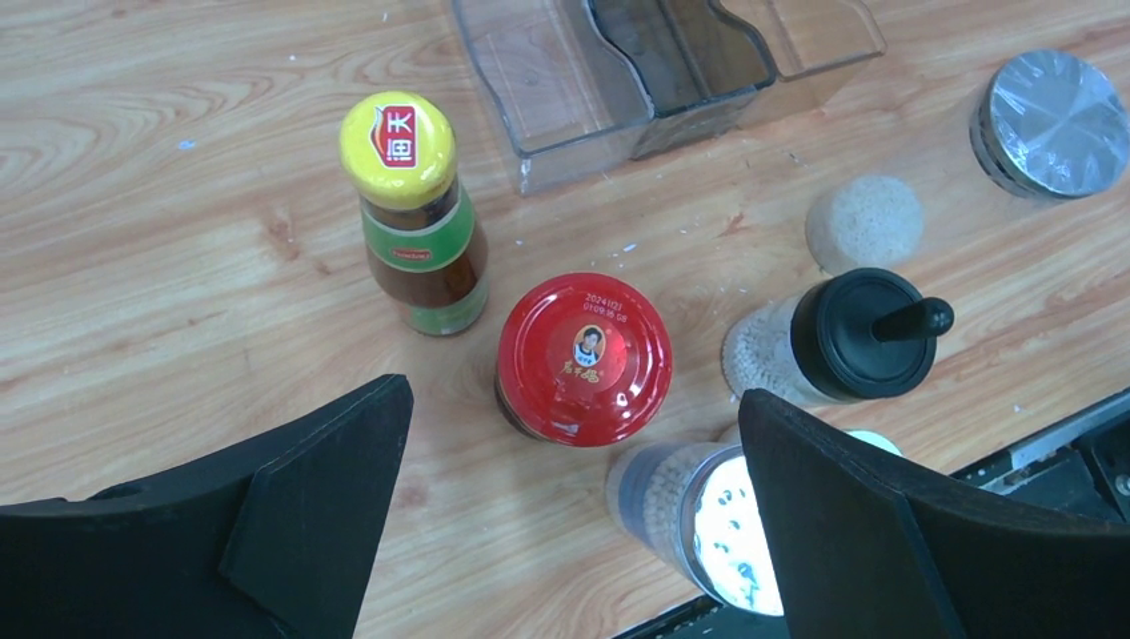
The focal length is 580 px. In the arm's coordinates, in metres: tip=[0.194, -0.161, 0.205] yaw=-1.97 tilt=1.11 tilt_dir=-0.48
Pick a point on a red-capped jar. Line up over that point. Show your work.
Red-capped jar: pixel (585, 349)
Spot straight below the gripper: (549, 414)
Error right in the picture ≈ 0.012 m
Error up in the picture ≈ 0.025 m
Picture right, in the arm's axes = (cos(yaw), sin(yaw)) = (cos(-1.97), sin(-1.97)) = (-0.389, -0.921)
Picture up, in the arm's axes = (-sin(yaw), cos(yaw)) = (0.921, -0.389)
Move = error right · picture right + error up · picture up = 0.012 · (-0.389, -0.921) + 0.025 · (0.921, -0.389) = (0.018, -0.021) m
Goal = tip + move = (0.194, -0.161) + (0.018, -0.021) = (0.212, -0.182) m
Length of the move = √(0.018² + (-0.021)²) = 0.028 m
Lined up to begin with (within 0.02 m)? 0.028 ≥ 0.02, so no
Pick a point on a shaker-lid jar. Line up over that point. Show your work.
Shaker-lid jar: pixel (706, 513)
Spot straight below the gripper: (549, 414)
Error right in the picture ≈ 0.053 m
Error up in the picture ≈ -0.033 m
Picture right, in the arm's axes = (cos(yaw), sin(yaw)) = (cos(-1.97), sin(-1.97)) = (-0.389, -0.921)
Picture up, in the arm's axes = (-sin(yaw), cos(yaw)) = (0.921, -0.389)
Move = error right · picture right + error up · picture up = 0.053 · (-0.389, -0.921) + (-0.033) · (0.921, -0.389) = (-0.051, -0.036) m
Goal = tip + move = (0.194, -0.161) + (-0.051, -0.036) = (0.143, -0.197) m
Length of the move = √((-0.051)² + (-0.036)²) = 0.062 m
Lined up to begin with (within 0.02 m)? 0.062 ≥ 0.02, so no
